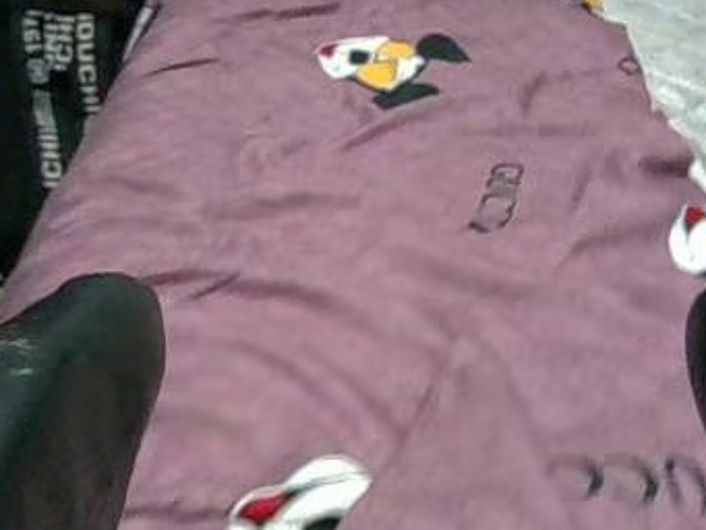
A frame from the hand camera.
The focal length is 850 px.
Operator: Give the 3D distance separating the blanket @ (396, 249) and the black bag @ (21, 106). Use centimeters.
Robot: 71.7
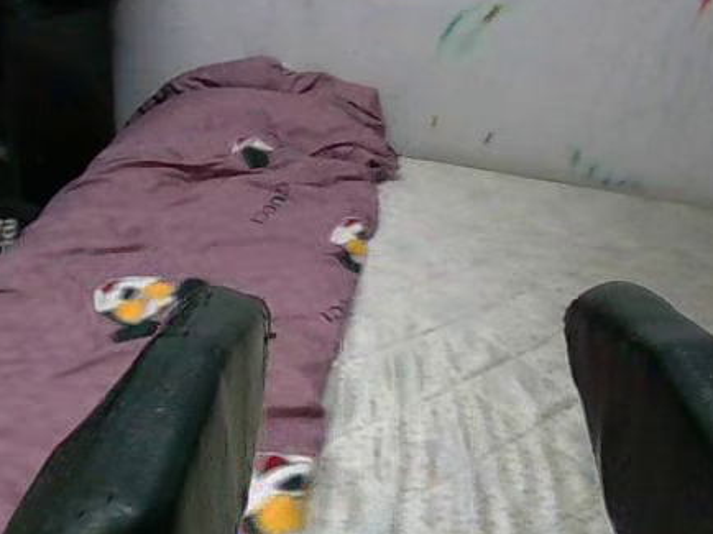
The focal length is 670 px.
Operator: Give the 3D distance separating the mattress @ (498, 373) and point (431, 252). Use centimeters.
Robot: 28.4
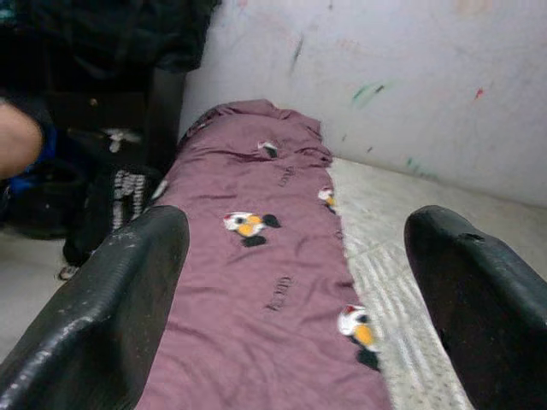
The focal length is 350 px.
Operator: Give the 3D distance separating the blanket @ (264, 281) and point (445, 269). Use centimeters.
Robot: 57.3
